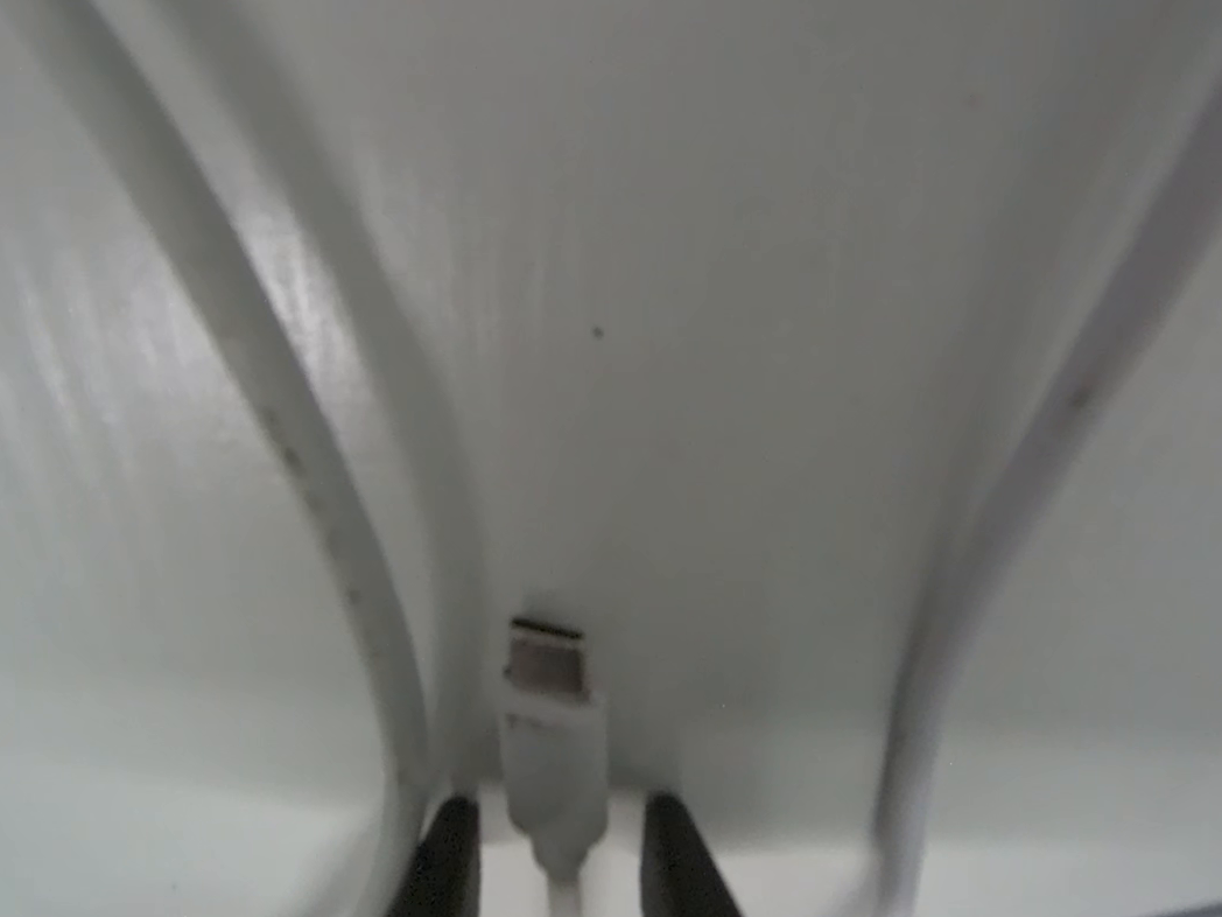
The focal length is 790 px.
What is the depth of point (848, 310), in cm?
6.2
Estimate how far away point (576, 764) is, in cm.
8.3
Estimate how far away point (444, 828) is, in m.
0.086
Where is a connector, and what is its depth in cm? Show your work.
Pixel: (547, 700)
Edges: (500, 752), (605, 747)
Span in the image = √((605 − 500)² + (752 − 747)²) = 105 px
True span ≈ 1.1 cm
Distance from the camera = focal length × true span / span in the image = 790 × 1.1 / 105 = 8.3 cm
